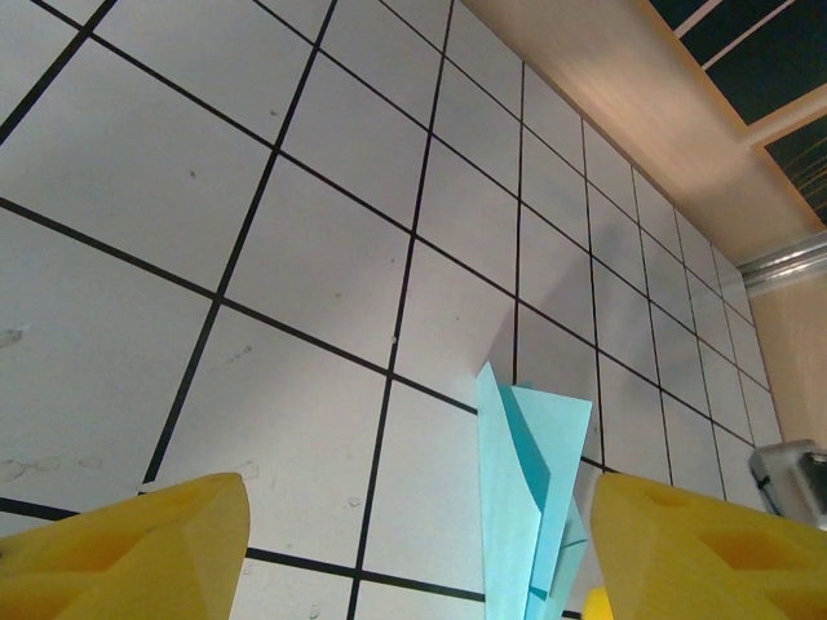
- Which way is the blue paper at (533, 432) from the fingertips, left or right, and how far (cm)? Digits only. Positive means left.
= -6.8
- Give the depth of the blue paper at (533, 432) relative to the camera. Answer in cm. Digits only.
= 29.7
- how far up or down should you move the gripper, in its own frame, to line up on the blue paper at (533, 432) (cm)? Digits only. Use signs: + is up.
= -12.2
